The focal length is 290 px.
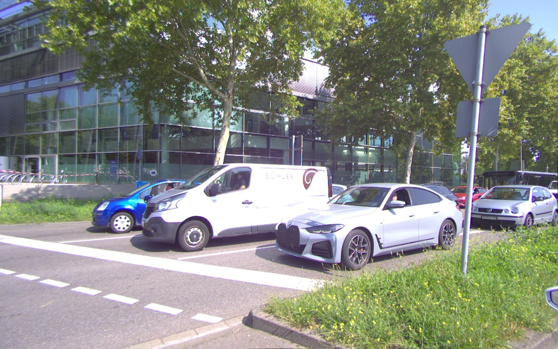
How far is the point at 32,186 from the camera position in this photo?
18.5 m

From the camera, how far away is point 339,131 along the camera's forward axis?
21.0 metres

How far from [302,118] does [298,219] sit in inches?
1122

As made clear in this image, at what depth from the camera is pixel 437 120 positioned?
23136mm

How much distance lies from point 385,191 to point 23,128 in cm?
3541

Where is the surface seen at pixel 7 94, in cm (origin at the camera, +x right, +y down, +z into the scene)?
(-2774, -799, 2901)

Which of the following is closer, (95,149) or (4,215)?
(4,215)

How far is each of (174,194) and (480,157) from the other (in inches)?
1478

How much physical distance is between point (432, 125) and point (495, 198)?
1688cm

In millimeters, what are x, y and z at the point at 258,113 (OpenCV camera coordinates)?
(-1450, -3951, 18592)

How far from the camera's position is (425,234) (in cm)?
603

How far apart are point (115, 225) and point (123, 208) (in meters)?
0.53

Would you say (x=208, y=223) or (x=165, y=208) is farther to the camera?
(x=208, y=223)

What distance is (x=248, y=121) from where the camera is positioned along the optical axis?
3407 cm

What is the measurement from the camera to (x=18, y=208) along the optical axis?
29.8 ft

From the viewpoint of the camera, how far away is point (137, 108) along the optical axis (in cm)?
1505

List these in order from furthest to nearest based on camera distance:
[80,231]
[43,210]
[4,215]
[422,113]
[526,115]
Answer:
1. [526,115]
2. [422,113]
3. [43,210]
4. [4,215]
5. [80,231]

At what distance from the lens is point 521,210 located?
29.2ft

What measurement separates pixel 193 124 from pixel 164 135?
411 inches

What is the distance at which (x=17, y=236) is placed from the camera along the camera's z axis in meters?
7.33

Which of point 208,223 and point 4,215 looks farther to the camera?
point 4,215

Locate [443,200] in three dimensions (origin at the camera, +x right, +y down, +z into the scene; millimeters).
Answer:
(3709, 529, 6555)

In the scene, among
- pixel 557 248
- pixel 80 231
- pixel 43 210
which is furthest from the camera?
pixel 43 210
